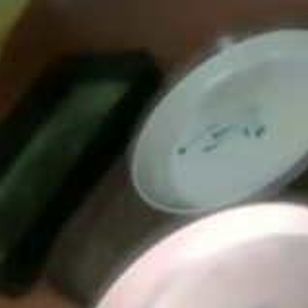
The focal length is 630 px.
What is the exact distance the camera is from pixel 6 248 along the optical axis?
1.816ft

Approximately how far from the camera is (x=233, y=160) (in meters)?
0.46

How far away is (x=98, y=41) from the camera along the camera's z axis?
0.73m

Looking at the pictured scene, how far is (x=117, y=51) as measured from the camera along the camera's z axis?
667 millimetres

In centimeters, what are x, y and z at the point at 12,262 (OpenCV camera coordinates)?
(-11.8, 9.1, 53.1)

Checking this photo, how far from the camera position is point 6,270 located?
1.743ft

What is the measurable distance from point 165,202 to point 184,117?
95 mm

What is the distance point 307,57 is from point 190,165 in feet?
0.41

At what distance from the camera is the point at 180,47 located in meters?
0.62

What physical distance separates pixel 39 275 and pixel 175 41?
0.27 metres

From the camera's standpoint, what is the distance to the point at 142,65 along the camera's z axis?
0.61 meters

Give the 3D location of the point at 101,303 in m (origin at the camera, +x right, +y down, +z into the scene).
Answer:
(-0.032, 0.093, 0.394)

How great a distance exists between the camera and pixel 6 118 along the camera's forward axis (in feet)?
2.36

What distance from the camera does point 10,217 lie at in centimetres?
58.6

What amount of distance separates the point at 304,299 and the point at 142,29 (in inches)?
16.32

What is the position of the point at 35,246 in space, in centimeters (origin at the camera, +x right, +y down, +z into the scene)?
(-9.8, 7.8, 53.2)

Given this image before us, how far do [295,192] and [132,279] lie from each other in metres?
0.12

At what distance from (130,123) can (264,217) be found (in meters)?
0.22
